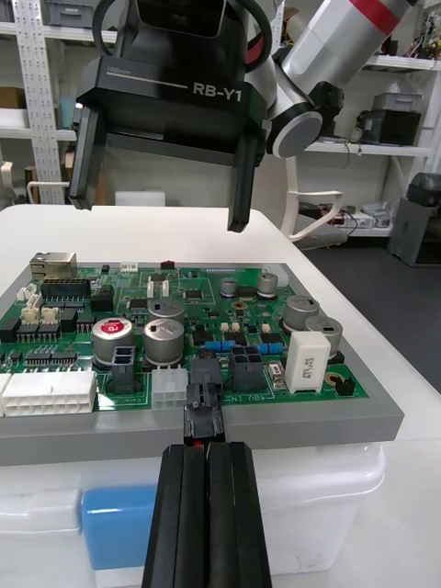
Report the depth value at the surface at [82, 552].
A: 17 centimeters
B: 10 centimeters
A
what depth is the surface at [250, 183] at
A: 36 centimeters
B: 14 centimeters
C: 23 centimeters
C
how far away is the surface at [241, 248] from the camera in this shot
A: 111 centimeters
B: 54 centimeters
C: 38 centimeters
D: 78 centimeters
D
